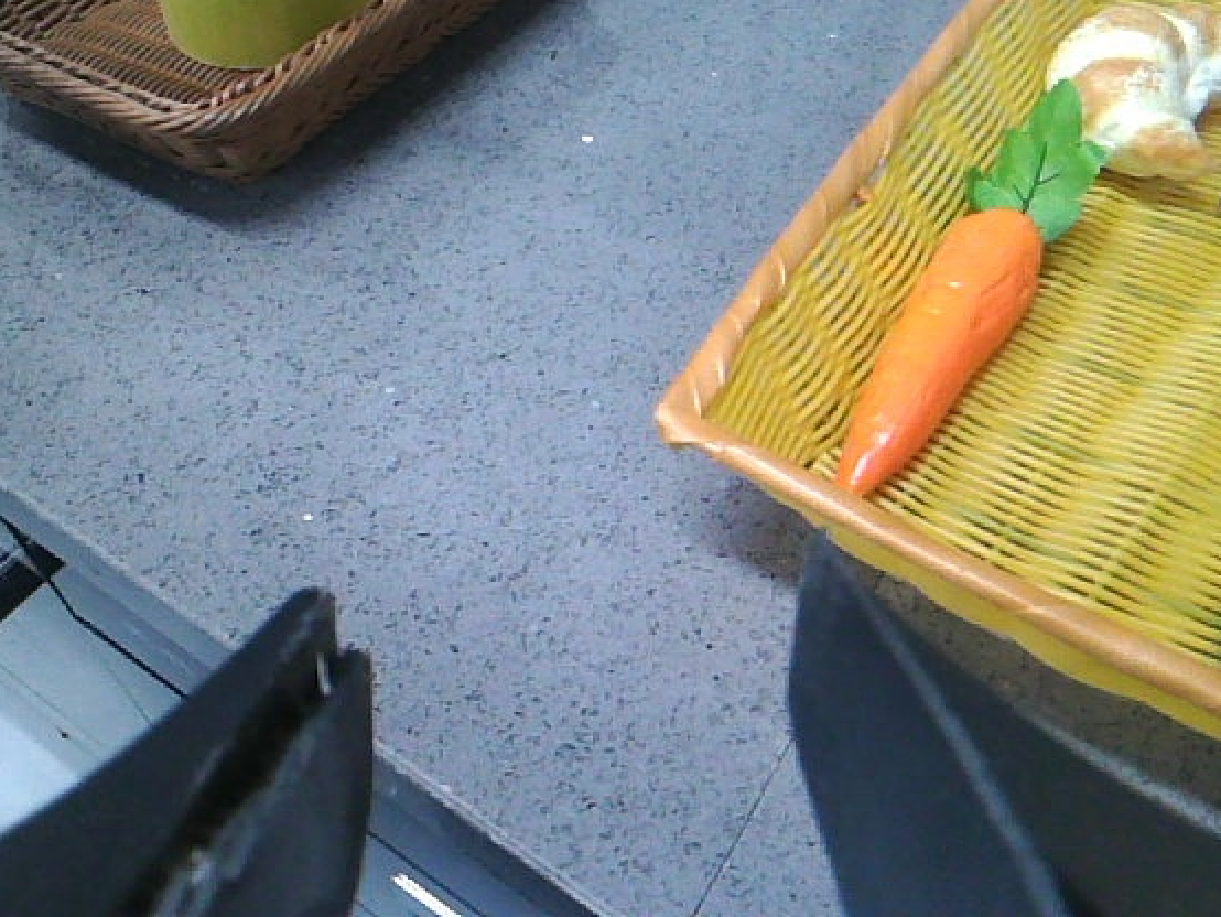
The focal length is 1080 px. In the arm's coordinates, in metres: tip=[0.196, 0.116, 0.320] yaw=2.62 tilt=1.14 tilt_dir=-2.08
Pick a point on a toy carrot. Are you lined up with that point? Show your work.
Toy carrot: pixel (977, 289)
Where the gripper would land if lowered vertically: below the picture
Gap right in the picture ≈ 0.141 m
Gap up in the picture ≈ 0.232 m
Picture right, in the arm's axes = (cos(yaw), sin(yaw)) = (cos(2.62), sin(2.62)) = (-0.867, 0.498)
Picture up, in the arm's axes = (-sin(yaw), cos(yaw)) = (-0.498, -0.867)
Move = gap right * picture right + gap up * picture up = 0.141 * (-0.867, 0.498) + 0.232 * (-0.498, -0.867) = (-0.238, -0.131) m
Target = tip + move = (0.196, 0.116) + (-0.238, -0.131) = (-0.042, -0.015) m
Distance to move = sqrt((-0.238)^2 + (-0.131)^2) = 0.272 m
Lined up (within 0.02 m)? 0.272 >= 0.02, so no
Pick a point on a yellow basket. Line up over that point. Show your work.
Yellow basket: pixel (1078, 514)
Where the gripper would land if lowered vertically: below the picture
Gap right in the picture ≈ 0.161 m
Gap up in the picture ≈ 0.159 m
Picture right, in the arm's axes = (cos(yaw), sin(yaw)) = (cos(2.62), sin(2.62)) = (-0.867, 0.498)
Picture up, in the arm's axes = (-sin(yaw), cos(yaw)) = (-0.498, -0.867)
Move = gap right * picture right + gap up * picture up = 0.161 * (-0.867, 0.498) + 0.159 * (-0.498, -0.867) = (-0.219, -0.058) m
Target = tip + move = (0.196, 0.116) + (-0.219, -0.058) = (-0.023, 0.058) m
Distance to move = sqrt((-0.219)^2 + (-0.058)^2) = 0.227 m
Lined up before moving (within 0.02 m)? 0.227 >= 0.02, so no
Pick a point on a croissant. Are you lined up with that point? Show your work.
Croissant: pixel (1147, 67)
Where the gripper would land if lowered vertically: below the picture
Gap right in the picture ≈ 0.231 m
Gap up in the picture ≈ 0.336 m
Picture right, in the arm's axes = (cos(yaw), sin(yaw)) = (cos(2.62), sin(2.62)) = (-0.867, 0.498)
Picture up, in the arm's axes = (-sin(yaw), cos(yaw)) = (-0.498, -0.867)
Move = gap right * picture right + gap up * picture up = 0.231 * (-0.867, 0.498) + 0.336 * (-0.498, -0.867) = (-0.368, -0.176) m
Target = tip + move = (0.196, 0.116) + (-0.368, -0.176) = (-0.172, -0.060) m
Distance to move = sqrt((-0.368)^2 + (-0.176)^2) = 0.408 m
Lined up (within 0.02 m)? 0.408 >= 0.02, so no
